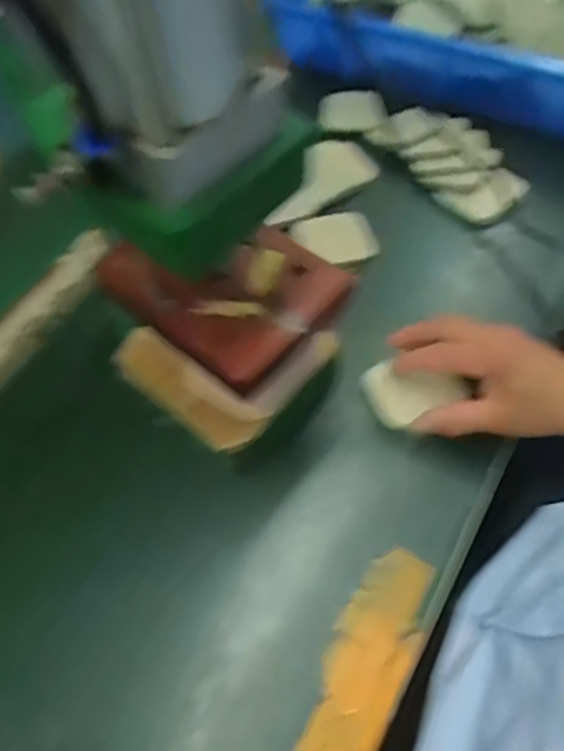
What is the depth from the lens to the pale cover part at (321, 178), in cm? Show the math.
Edges: (263, 221), (373, 159)
Real size across the line of sight ≈ 14.4 cm
Size in pixels = √((373 − 263)² + (221 − 159)²) = 126 px
Focal length ≈ 590 px
Distance = focal length × real size ÷ size in pixels = 590 × 14.4 ÷ 126 = 67.4 cm
